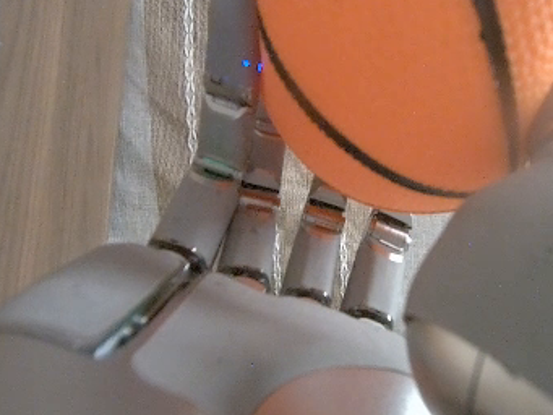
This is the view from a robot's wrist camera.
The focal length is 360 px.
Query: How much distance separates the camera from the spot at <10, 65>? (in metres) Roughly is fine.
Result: 0.27
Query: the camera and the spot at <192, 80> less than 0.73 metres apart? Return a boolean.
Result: true
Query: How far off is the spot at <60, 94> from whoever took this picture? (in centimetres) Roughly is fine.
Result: 34
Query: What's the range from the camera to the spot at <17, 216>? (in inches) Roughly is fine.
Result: 12
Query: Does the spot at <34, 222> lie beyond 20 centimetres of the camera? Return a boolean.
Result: true
